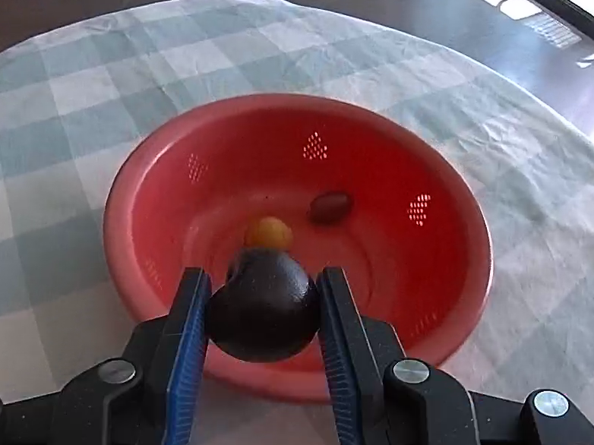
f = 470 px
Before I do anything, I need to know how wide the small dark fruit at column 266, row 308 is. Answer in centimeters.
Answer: Best guess: 2.6 cm.
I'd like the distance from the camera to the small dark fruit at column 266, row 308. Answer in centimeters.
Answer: 10.7 cm or so.
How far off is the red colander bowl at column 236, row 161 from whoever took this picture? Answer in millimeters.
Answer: Roughly 297 mm from the viewpoint.
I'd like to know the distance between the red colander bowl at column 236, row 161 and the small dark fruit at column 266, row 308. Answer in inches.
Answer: Just about 7.6 in.
